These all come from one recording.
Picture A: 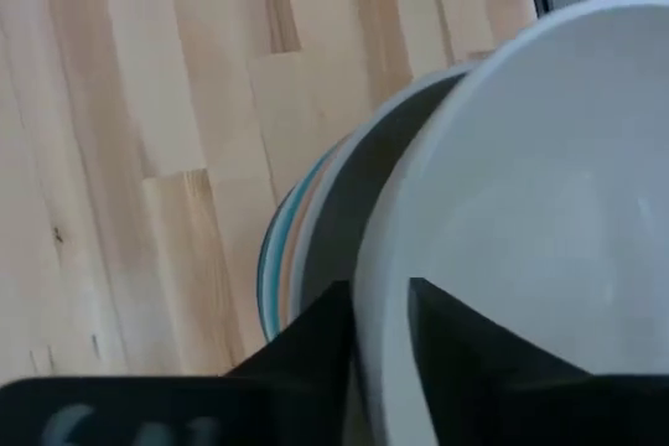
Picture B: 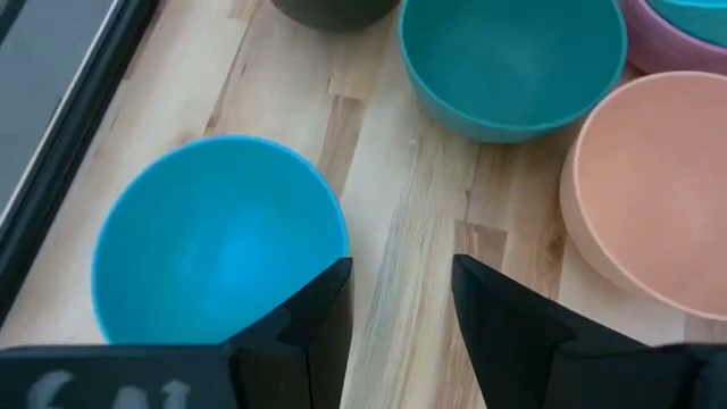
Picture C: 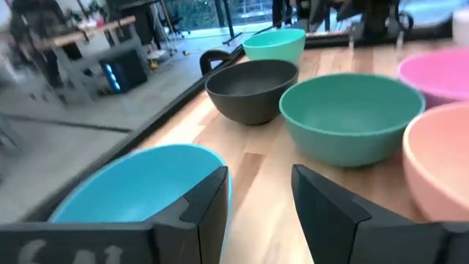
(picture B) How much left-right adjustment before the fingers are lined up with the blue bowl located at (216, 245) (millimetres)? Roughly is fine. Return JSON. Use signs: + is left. {"left_mm": 123}
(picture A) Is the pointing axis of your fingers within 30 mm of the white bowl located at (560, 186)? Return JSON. {"value": false}
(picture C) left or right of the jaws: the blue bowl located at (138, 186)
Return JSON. {"value": "left"}
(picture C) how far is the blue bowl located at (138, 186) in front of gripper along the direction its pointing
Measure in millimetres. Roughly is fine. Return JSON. {"value_mm": 122}
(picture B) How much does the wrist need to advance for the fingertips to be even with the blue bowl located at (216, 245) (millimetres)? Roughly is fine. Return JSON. {"value_mm": 151}
